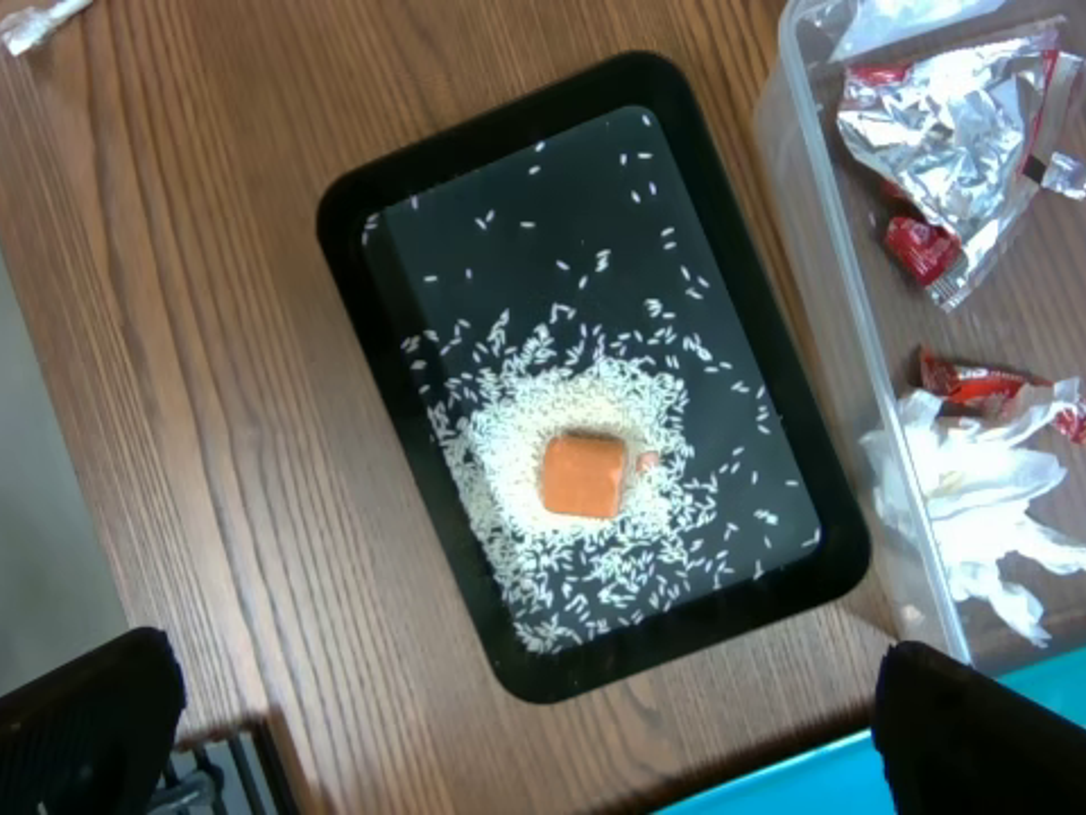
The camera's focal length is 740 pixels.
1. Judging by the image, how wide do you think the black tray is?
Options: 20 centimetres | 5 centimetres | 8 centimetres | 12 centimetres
20 centimetres
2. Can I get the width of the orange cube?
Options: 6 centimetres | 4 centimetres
4 centimetres
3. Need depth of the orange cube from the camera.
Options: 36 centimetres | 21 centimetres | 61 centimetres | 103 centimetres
36 centimetres
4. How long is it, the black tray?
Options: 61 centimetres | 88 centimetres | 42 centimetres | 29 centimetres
29 centimetres
